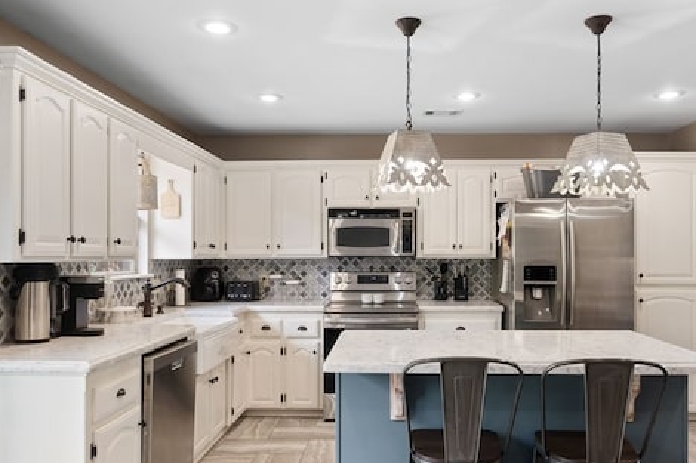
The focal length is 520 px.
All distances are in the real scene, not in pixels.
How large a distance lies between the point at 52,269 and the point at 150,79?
1450 mm

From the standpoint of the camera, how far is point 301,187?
471 centimetres

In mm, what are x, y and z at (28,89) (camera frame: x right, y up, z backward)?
(-1313, 584, -2260)

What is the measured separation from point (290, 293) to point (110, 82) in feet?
7.73

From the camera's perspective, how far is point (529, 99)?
3802 millimetres

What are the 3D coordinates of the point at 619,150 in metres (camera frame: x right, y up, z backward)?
(1.28, 0.38, -2.38)

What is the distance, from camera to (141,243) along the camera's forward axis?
13.5 feet

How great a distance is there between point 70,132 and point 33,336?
968 millimetres

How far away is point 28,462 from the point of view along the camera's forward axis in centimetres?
208

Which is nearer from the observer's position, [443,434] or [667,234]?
[443,434]

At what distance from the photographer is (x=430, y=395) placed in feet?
7.59

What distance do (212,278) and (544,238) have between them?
2917mm

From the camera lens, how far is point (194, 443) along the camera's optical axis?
10.7 feet

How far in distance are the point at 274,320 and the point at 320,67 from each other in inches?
85.0

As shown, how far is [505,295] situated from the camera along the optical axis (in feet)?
13.8

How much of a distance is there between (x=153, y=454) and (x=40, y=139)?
1559 millimetres

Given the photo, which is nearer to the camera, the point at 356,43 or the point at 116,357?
the point at 116,357

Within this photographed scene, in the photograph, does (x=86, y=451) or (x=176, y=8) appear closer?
(x=86, y=451)

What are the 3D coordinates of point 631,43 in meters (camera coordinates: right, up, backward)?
(1.53, 1.01, -2.74)

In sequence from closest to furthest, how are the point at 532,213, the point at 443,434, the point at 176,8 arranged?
1. the point at 443,434
2. the point at 176,8
3. the point at 532,213

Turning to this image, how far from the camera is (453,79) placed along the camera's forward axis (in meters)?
3.38

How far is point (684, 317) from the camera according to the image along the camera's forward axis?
4.11 metres

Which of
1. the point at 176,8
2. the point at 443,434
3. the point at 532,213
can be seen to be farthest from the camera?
the point at 532,213
